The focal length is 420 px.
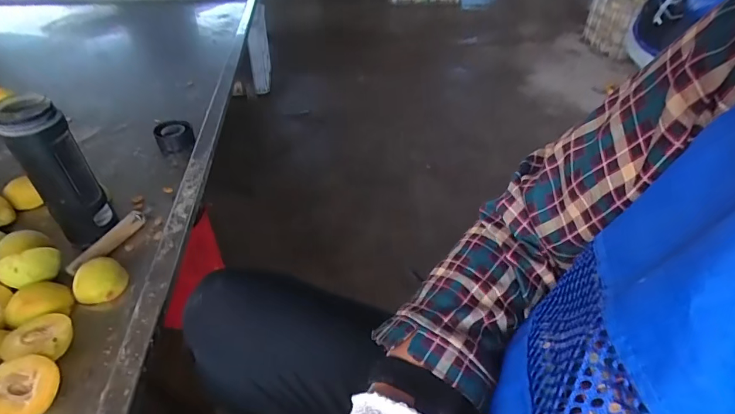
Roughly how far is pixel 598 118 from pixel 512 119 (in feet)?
5.198

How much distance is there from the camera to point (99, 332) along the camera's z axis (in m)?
0.472

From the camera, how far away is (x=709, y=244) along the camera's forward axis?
0.562ft

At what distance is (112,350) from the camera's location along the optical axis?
1.486 feet

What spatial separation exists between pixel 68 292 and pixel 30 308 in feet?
0.138

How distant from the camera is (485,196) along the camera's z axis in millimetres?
1379

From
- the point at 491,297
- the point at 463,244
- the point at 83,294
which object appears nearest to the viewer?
the point at 491,297

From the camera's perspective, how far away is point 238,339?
15.70 inches

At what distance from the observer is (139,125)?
0.813 metres

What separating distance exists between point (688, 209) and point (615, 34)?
6.469 feet

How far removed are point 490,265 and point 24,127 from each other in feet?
1.637

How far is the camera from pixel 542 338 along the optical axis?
10.74 inches

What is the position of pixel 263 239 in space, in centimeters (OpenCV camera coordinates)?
(-31.5, 9.8, 127.7)

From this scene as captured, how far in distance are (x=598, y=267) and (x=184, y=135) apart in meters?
0.697

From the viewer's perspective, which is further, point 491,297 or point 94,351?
point 94,351

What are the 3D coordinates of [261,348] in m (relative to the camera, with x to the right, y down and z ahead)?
(-0.100, 0.134, 0.400)

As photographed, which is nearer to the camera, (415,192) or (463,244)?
(463,244)

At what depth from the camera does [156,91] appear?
2.850 ft

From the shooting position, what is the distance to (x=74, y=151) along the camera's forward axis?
512 millimetres

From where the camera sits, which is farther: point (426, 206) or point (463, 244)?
point (426, 206)

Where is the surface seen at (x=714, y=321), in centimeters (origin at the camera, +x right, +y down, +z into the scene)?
(13.3, 4.4, 16.2)

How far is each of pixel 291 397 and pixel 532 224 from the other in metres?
0.279

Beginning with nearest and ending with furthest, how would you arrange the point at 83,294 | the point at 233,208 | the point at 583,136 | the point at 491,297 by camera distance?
the point at 583,136
the point at 491,297
the point at 83,294
the point at 233,208
